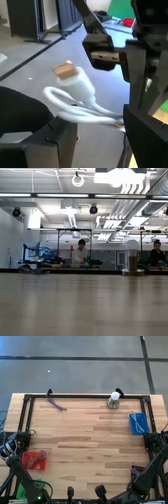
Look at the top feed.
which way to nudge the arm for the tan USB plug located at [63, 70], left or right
Left.

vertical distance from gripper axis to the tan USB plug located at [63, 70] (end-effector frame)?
3.4 centimeters up.

